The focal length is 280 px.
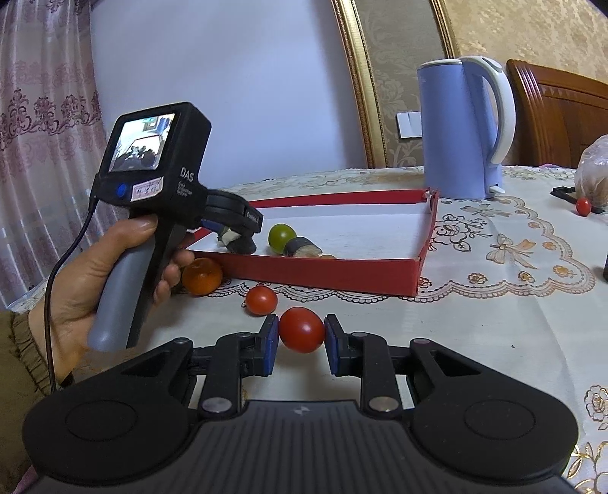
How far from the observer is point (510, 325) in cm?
16.0

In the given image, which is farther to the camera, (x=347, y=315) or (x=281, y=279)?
(x=281, y=279)

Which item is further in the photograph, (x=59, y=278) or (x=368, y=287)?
(x=368, y=287)

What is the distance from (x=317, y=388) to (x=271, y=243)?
20.6cm

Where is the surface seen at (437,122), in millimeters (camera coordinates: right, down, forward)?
(219, -209, 383)

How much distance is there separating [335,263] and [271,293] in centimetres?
6.1

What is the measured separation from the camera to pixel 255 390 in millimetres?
170

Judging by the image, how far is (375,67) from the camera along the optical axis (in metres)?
0.798

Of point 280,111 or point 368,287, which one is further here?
point 280,111

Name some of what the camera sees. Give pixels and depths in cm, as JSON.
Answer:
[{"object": "red cherry tomato", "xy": [302, 330], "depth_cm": 13.0}, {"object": "tabletop", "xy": [475, 327], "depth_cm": 17.1}]

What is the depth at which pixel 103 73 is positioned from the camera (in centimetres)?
100.4

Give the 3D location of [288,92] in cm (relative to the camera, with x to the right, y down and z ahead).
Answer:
(-4.4, -61.9, 97.1)

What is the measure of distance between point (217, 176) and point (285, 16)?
74.9 centimetres

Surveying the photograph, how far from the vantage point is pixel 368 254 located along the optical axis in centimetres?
30.4

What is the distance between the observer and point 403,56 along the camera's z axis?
0.759m

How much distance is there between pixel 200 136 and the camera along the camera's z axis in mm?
193

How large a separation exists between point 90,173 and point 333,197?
1.341m

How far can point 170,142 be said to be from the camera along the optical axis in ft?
0.552
